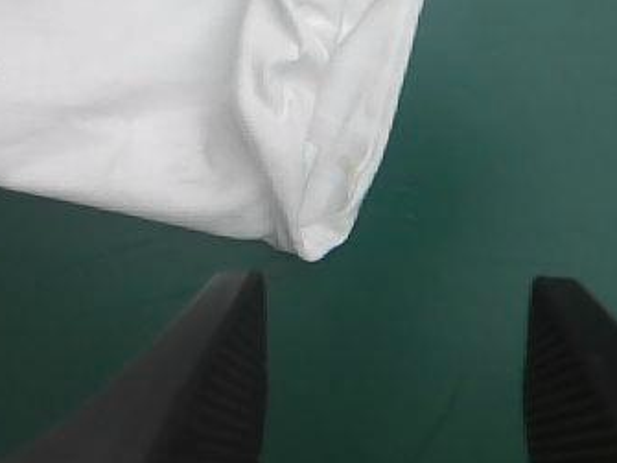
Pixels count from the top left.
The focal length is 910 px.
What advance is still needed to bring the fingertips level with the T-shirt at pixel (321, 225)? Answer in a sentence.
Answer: I'd say 135 mm.
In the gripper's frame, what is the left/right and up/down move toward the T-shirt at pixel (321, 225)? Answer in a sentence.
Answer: Shift 21 mm to the left and 56 mm down.
